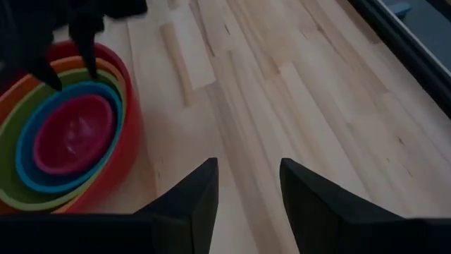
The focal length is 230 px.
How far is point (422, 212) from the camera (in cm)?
24.3
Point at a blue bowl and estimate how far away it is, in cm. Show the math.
Position in the image: (46, 183)
Opposite edges: (24, 183), (115, 91)
Span in the image = sqrt((115 - 24)^2 + (183 - 91)^2) = 129 px
Real span ≈ 15.5 cm
Distance = focal length * real span / span in the image = 230 * 15.5 / 129 = 27.6 cm
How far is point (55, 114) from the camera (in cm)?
32.7
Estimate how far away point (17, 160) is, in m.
0.291
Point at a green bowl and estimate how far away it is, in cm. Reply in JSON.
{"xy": [19, 197], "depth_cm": 27.1}
